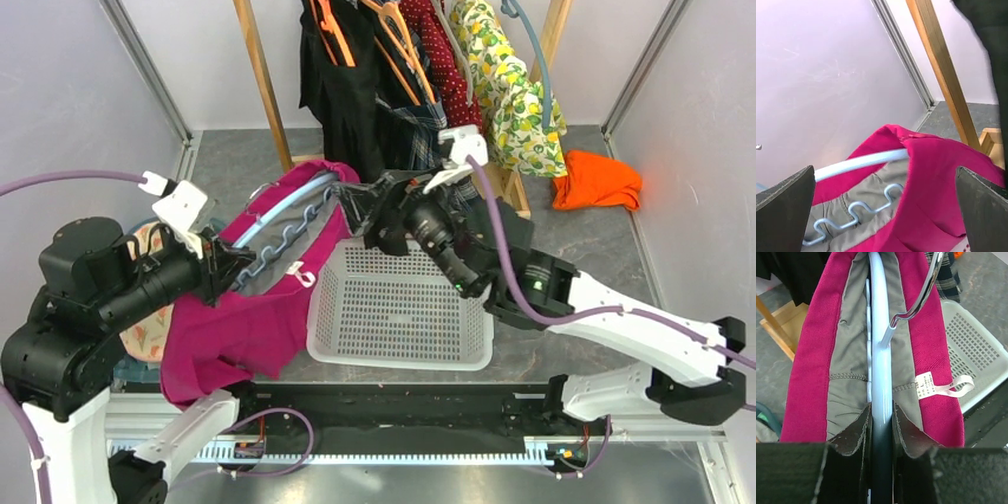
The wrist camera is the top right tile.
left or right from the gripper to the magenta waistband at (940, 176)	right
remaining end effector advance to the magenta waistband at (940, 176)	4.7 cm
